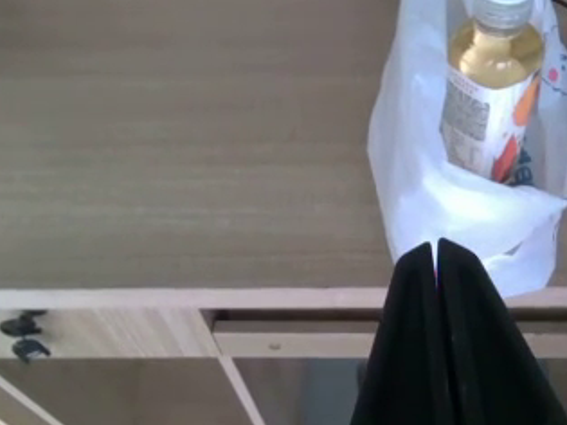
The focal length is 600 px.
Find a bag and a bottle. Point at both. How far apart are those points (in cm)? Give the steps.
Bag: pixel (497, 217), depth ≈ 38.9 cm
Bottle: pixel (497, 44), depth ≈ 42.0 cm
Offset in the image plane ≈ 12.6 cm
Depth offset = 42.0 − 38.9 = 3.1 cm
Distance = √(offset in the image plane² + depth offset²) = √(12.6² + 3.1²) = 13.0 cm
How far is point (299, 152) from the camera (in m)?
0.58
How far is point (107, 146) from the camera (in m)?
0.58
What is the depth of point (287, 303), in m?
0.49
